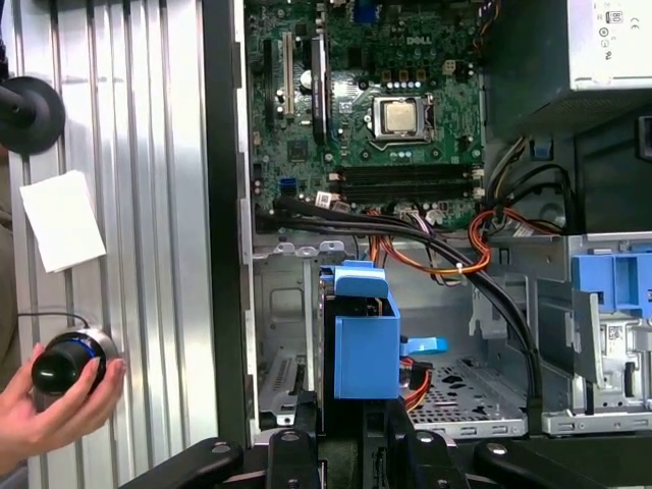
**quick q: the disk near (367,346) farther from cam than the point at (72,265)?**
nope

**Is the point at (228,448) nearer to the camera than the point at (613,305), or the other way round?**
The nearer one is the point at (228,448).

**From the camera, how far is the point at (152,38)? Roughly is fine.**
44 cm or so.

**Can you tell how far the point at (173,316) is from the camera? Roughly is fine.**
It's 44 cm away.

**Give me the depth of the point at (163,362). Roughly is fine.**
The point at (163,362) sits about 45 cm away.

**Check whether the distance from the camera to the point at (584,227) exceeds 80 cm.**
nope

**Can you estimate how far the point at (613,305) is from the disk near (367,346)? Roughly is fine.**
approx 24 cm

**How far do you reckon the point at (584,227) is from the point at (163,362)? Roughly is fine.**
Estimated: 48 cm.

